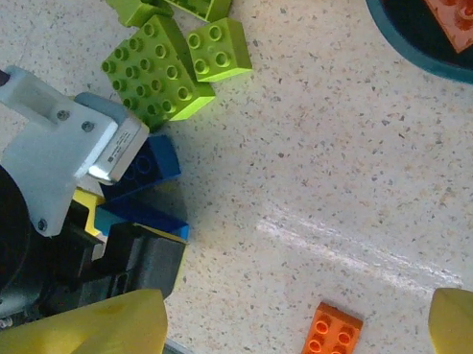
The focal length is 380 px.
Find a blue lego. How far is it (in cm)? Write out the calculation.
Position in the image: (127, 209)
Opposite edges: (95, 215), (181, 219)
Size in pixels = √((181 - 95)² + (219 - 215)²) = 86 px
True size ≈ 6.3 cm
Distance from the camera = focal length · true size / size in pixels = 380 · 6.3 / 86 = 27.8 cm
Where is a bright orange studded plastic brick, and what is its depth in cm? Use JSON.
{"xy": [333, 332], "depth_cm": 25.0}
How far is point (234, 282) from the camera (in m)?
0.285
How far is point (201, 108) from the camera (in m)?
0.268
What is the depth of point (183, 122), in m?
0.275
